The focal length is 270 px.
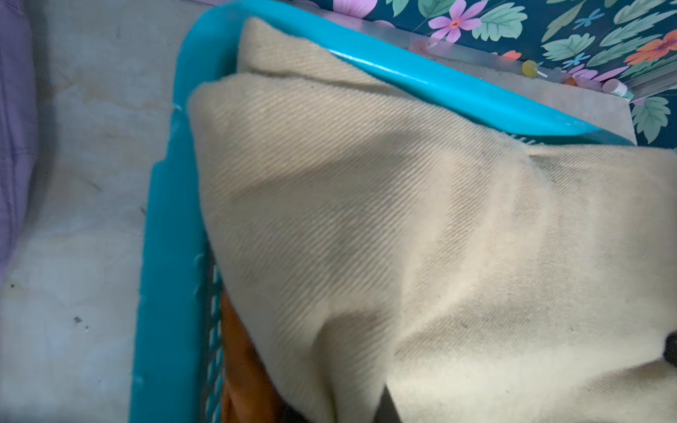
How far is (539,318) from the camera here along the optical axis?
12.2cm

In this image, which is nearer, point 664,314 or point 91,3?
point 664,314

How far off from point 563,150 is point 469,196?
0.314 ft

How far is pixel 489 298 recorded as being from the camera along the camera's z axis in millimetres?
116

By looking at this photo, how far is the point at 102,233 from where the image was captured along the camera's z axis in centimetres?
16.1

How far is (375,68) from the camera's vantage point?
0.380 ft

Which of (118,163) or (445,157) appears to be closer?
(445,157)

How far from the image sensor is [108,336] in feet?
0.51

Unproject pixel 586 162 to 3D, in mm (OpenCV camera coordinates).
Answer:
(146, -27, 155)

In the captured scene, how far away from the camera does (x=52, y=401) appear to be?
0.477 ft

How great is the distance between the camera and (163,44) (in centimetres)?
18.7

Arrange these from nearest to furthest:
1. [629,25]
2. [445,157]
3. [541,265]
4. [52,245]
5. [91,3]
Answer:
[445,157], [541,265], [52,245], [91,3], [629,25]

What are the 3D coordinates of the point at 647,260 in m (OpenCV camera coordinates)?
(0.183, 0.027, 0.154)

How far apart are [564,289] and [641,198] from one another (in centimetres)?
8.6

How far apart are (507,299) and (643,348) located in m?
0.10

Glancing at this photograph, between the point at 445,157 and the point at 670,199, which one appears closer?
the point at 445,157

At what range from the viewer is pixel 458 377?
0.351ft

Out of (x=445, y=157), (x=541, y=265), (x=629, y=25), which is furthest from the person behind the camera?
(x=629, y=25)

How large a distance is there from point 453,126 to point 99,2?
22.4 centimetres

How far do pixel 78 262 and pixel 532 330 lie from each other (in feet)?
0.77

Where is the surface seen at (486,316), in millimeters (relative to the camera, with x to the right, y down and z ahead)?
(63, 42, 113)

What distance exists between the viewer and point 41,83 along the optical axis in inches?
6.28

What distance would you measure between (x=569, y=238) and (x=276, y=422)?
160 millimetres
